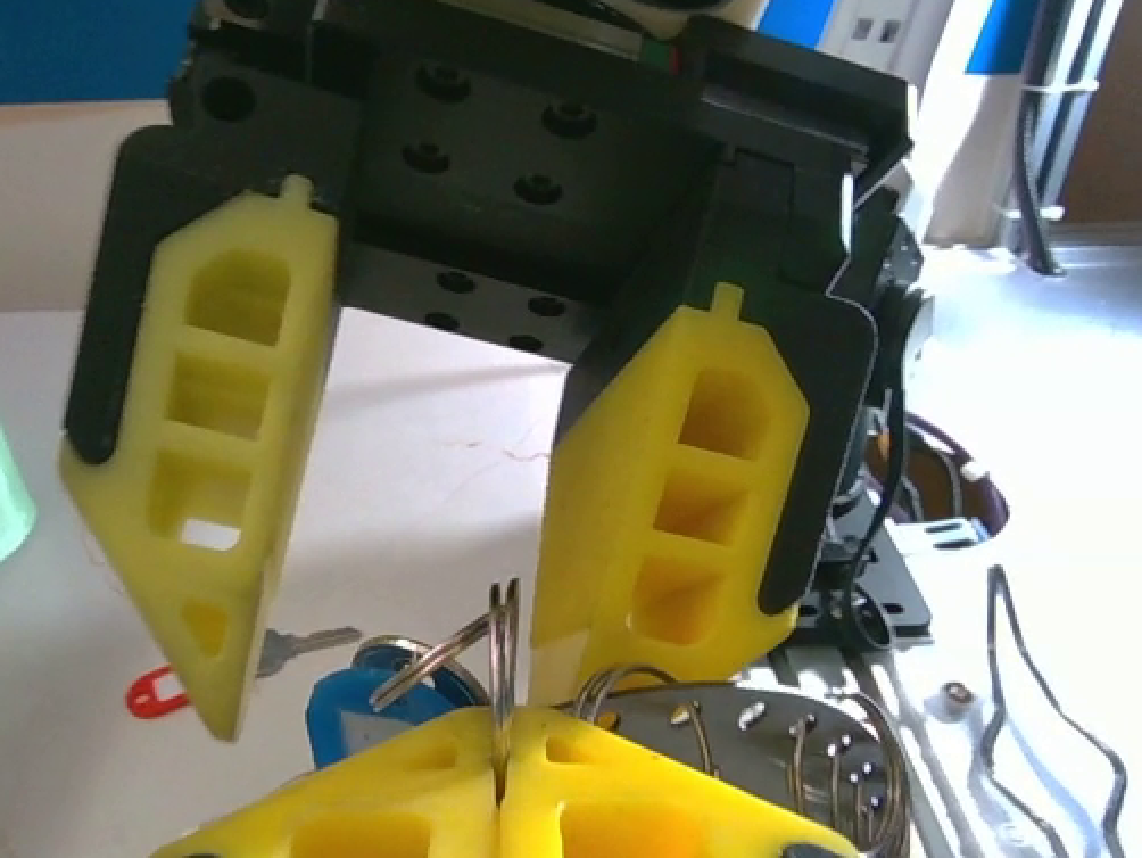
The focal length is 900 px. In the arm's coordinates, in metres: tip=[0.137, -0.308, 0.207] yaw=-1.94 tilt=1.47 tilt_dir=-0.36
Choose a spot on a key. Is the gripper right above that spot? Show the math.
Key: pixel (283, 647)
Going straight down, the gripper lands: below the image
Error right in the image ≈ -0.099 m
Error up in the image ≈ 0.200 m
Image right, in the arm's axes = (cos(yaw), sin(yaw)) = (cos(-1.94), sin(-1.94)) = (-0.361, -0.933)
Image up, in the arm's axes = (-sin(yaw), cos(yaw)) = (0.933, -0.361)
Move = error right × image right + error up × image up = -0.099 × (-0.361, -0.933) + 0.200 × (0.933, -0.361) = (0.222, 0.020) m
Target = tip + move = (0.137, -0.308) + (0.222, 0.020) = (0.359, -0.288) m
Length of the move = √(0.222² + 0.020²) = 0.223 m
Lined up (within 0.02 m)? 0.223 ≥ 0.02, so no
